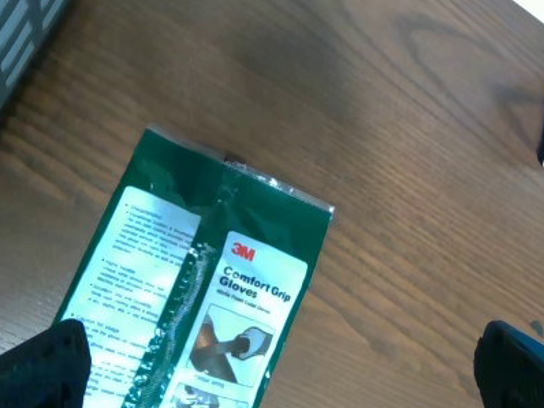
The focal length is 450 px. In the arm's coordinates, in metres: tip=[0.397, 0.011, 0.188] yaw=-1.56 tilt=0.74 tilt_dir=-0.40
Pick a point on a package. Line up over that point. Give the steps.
Package: pixel (189, 285)
Spot straight below the gripper: (172, 304)
Offset right in the image ≈ 0.010 m
Offset up in the image ≈ 0.011 m
Image right, in the arm's axes = (cos(yaw), sin(yaw)) = (cos(-1.56), sin(-1.56)) = (0.011, -1.000)
Image up, in the arm's axes = (-sin(yaw), cos(yaw)) = (1.000, 0.011)
Move = offset right × image right + offset up × image up = 0.010 × (0.011, -1.000) + 0.011 × (1.000, 0.011) = (0.011, -0.010) m
New position = tip + move = (0.397, 0.011) + (0.011, -0.010) = (0.408, 0.001) m
Distance to move = √(0.011² + (-0.010)²) = 0.015 m
Lined up to begin with (within 0.02 m)? 0.015 < 0.02, so yes
